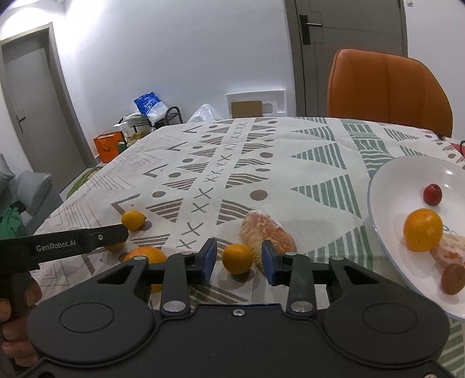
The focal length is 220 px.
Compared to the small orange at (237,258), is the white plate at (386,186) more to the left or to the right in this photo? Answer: right
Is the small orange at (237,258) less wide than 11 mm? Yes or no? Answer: No.
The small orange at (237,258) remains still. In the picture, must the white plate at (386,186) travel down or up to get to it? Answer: down
